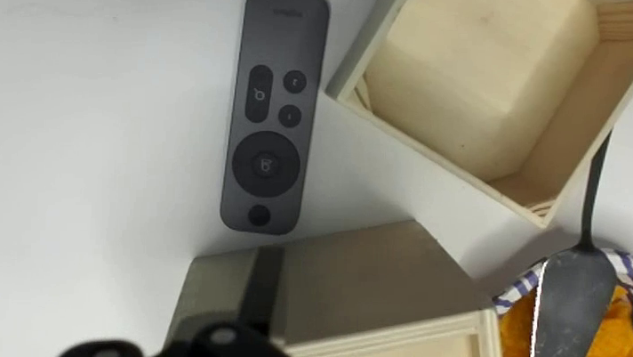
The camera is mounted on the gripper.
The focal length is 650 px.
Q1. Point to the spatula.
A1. (572, 302)

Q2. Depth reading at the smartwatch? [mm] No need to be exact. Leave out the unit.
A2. Not visible.

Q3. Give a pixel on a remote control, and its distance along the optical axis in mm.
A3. (277, 109), 373 mm

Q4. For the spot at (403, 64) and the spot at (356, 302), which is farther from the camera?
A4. spot at (403, 64)

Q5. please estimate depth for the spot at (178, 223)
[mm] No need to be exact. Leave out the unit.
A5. 386

